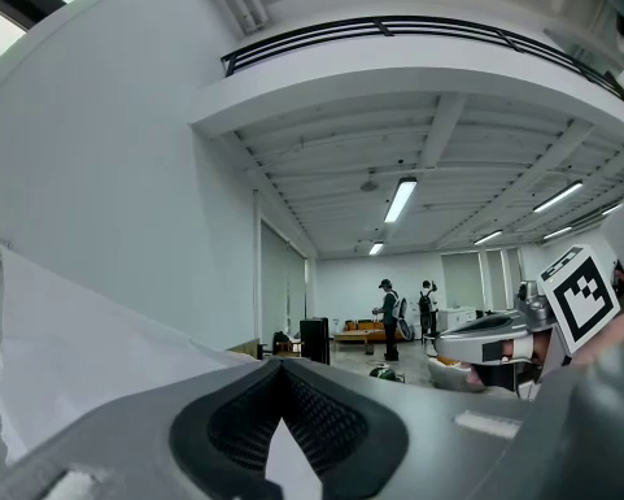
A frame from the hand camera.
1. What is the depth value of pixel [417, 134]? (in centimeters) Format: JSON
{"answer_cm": 179.4}
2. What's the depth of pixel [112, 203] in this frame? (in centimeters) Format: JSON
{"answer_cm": 59.8}
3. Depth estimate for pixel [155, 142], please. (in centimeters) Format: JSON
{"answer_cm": 85.0}
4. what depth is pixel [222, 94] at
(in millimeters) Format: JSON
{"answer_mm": 1166}
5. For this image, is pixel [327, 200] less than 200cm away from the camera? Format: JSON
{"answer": false}
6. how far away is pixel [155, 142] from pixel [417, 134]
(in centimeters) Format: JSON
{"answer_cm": 223.5}
